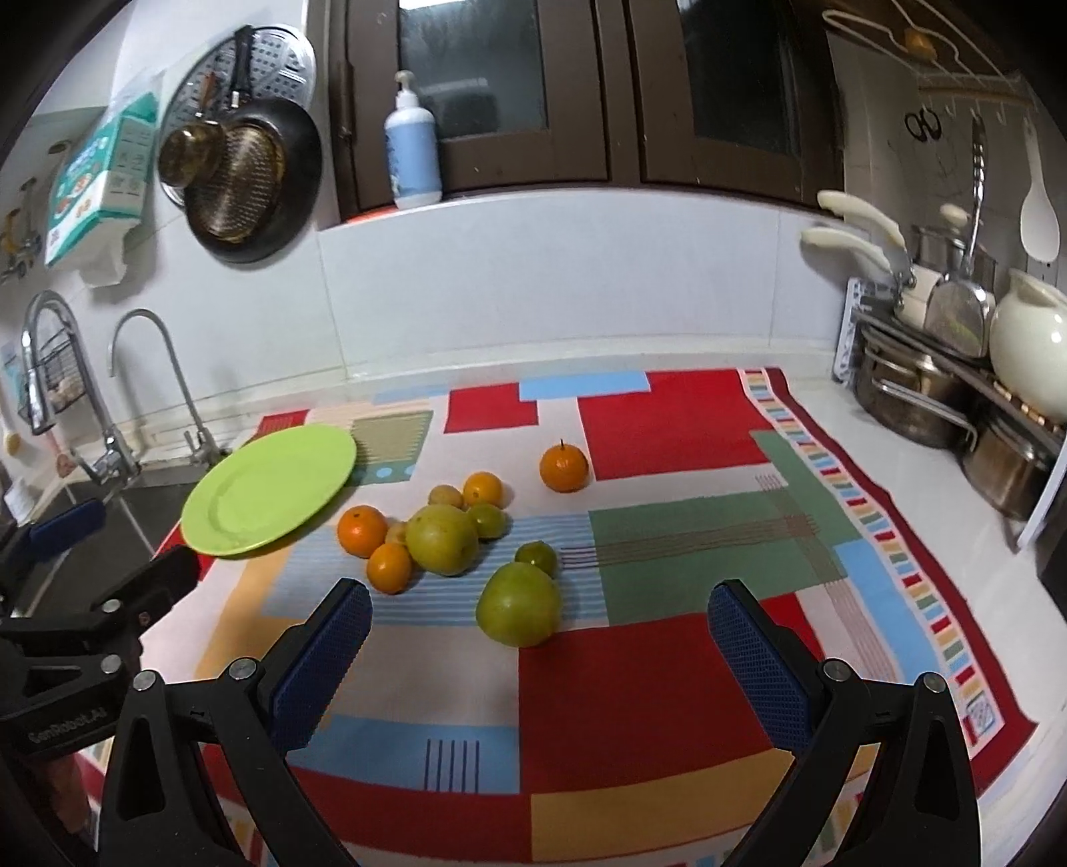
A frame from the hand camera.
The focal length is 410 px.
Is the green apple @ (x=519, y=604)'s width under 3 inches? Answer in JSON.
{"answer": true}
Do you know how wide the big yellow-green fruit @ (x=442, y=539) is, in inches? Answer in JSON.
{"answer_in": 1.9}
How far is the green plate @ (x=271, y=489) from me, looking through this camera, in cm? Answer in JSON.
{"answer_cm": 37.0}
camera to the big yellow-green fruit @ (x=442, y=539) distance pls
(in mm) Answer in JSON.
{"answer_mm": 257}
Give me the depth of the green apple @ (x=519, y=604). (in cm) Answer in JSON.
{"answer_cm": 20.9}
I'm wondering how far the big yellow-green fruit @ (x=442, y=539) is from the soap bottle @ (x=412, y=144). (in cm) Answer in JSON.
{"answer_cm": 43.3}
